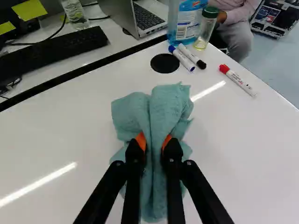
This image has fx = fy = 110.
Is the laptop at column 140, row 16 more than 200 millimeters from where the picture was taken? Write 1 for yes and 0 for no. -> 1
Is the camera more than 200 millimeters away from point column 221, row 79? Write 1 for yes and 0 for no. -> 1
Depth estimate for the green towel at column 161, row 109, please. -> 134 millimeters
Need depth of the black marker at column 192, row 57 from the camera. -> 336 millimeters
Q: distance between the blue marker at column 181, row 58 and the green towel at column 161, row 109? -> 274 millimeters
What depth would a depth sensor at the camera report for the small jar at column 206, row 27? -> 321 millimeters
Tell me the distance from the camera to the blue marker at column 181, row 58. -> 337 millimeters
